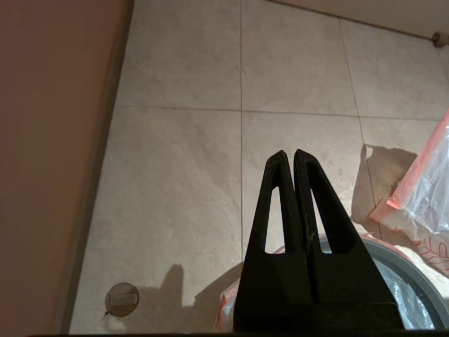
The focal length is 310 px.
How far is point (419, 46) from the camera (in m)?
1.002
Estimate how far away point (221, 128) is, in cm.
76.8
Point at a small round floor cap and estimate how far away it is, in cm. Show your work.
Location: (122, 299)
Edge pixels: (105, 299), (139, 299)
Size in pixels = 139 - 105 = 34 px
True size ~ 6.3 cm
Distance from the camera = focal length * true size / size in pixels = 310 * 6.3 / 34 = 57.4 cm
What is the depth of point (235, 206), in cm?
68.5
